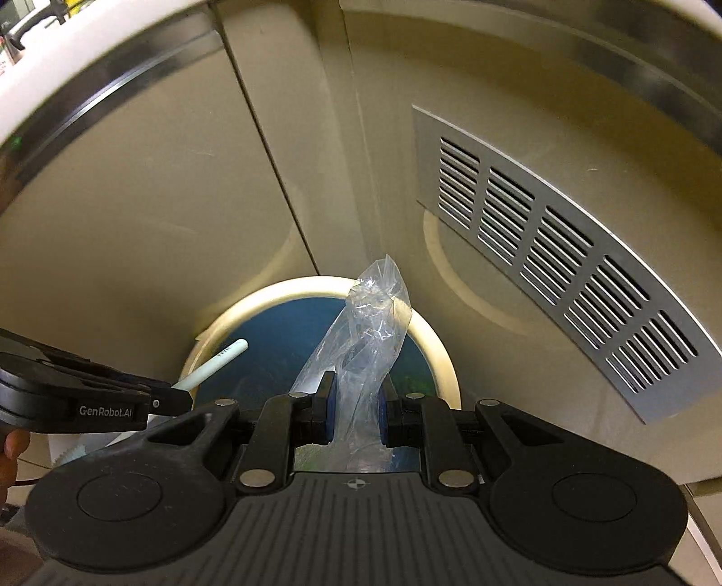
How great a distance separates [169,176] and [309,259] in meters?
0.196

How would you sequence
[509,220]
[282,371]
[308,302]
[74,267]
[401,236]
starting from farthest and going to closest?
[282,371]
[308,302]
[401,236]
[74,267]
[509,220]

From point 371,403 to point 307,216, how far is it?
10.25 inches

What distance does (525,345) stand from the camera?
234 mm

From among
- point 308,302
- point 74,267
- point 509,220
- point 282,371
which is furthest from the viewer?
point 282,371

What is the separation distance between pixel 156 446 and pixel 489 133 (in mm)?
184

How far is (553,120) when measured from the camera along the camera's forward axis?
0.362ft

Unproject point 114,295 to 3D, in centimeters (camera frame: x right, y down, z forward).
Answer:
(-22.3, -0.5, 25.2)

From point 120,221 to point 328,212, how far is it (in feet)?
0.698

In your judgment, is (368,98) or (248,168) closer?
(368,98)

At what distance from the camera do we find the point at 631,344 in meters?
0.135

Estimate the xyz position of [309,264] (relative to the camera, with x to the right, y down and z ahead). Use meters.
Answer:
(-0.057, -0.042, 0.395)

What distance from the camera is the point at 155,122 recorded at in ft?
0.605

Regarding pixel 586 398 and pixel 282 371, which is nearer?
pixel 586 398

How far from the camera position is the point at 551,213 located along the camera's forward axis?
0.145 meters

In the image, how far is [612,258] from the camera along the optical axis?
0.404 ft

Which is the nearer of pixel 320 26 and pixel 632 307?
pixel 632 307

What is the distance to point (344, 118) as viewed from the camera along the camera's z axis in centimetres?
26.4

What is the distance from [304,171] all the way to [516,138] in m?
0.213

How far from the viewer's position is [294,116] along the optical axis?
254 mm

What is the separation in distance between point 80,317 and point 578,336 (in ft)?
1.293

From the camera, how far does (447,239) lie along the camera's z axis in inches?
9.88

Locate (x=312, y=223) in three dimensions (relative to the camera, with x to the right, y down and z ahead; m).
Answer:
(-0.049, -0.082, 0.354)
